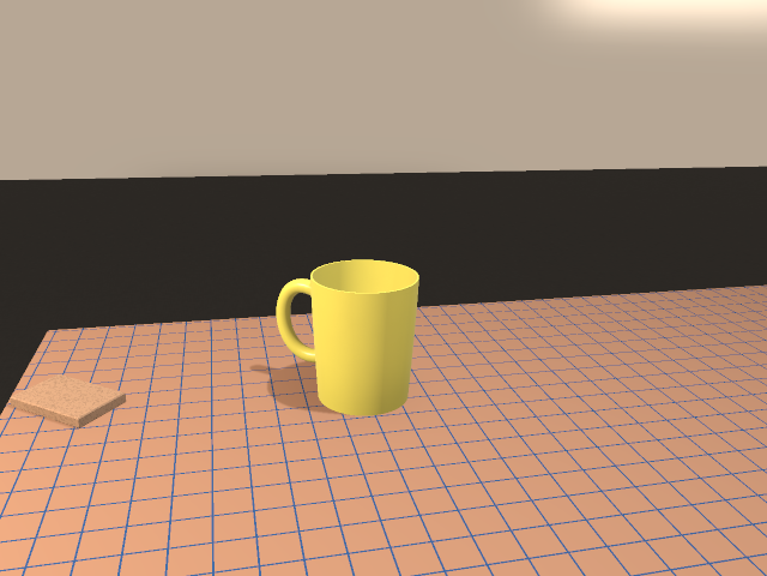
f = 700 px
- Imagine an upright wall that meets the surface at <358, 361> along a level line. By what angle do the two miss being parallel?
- 3 deg
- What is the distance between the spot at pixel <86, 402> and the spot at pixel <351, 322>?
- 18.2 cm
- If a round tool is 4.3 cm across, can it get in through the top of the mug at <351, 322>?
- yes
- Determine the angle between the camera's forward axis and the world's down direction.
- 71 deg
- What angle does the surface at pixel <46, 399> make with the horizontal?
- 0 deg
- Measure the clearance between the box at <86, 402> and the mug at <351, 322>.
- 11.1 cm
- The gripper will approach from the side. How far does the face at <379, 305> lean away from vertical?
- 2 deg
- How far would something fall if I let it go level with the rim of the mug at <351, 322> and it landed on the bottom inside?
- 8.4 cm
